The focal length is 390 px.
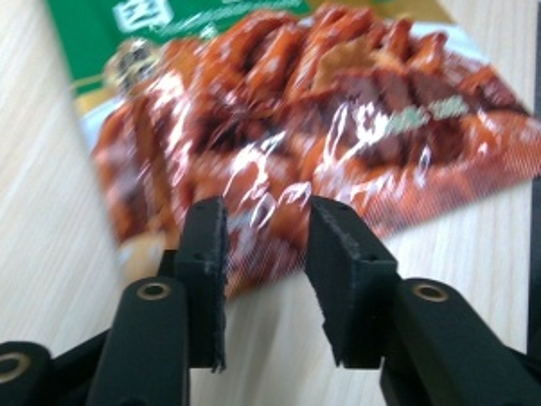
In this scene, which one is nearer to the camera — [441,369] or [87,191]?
[441,369]

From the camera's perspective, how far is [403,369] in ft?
0.23

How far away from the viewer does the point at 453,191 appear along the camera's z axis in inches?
5.75

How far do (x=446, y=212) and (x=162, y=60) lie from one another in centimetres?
12.0

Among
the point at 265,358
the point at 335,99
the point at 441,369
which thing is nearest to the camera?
the point at 441,369

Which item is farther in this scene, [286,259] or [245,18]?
[245,18]

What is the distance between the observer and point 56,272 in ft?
0.41

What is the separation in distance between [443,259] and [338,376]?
0.179 ft

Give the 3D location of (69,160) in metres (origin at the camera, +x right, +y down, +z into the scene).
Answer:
(-0.076, -0.016, 0.141)

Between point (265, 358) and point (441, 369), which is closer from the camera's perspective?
point (441, 369)

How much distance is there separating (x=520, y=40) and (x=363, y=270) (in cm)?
16.6

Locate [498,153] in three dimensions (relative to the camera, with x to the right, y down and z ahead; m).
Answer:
(0.084, -0.018, 0.152)

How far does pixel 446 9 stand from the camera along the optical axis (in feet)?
0.61

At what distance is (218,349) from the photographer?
78 millimetres

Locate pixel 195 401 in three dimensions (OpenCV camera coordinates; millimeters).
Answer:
(-23, 61, 118)

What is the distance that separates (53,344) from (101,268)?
0.03 metres

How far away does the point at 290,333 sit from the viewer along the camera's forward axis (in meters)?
0.13

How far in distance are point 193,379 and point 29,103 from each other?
123 millimetres

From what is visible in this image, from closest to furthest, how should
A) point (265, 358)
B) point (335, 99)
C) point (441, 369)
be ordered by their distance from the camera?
point (441, 369), point (265, 358), point (335, 99)

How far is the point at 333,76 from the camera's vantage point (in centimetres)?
15.0

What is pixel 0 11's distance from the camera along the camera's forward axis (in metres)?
0.16

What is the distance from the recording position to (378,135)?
5.74 inches

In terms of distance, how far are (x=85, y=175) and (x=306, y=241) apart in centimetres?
8.4
